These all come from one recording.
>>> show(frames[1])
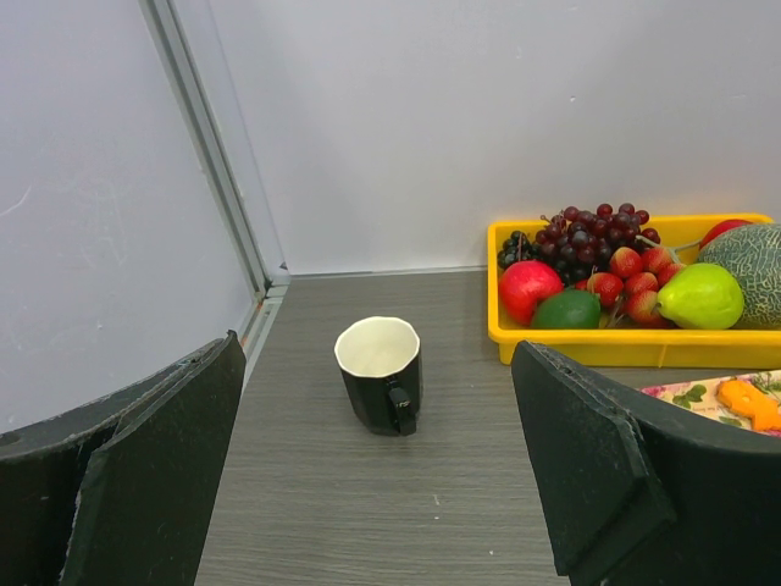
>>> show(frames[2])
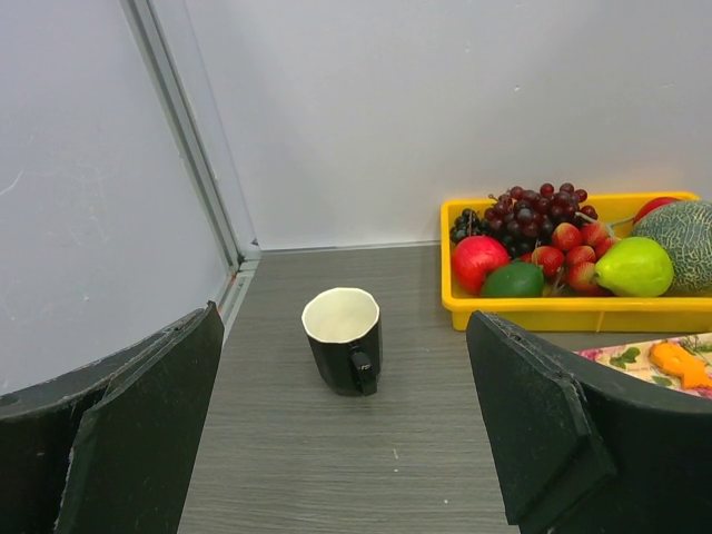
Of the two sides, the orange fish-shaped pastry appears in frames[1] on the right.
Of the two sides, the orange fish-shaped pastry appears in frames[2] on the right.
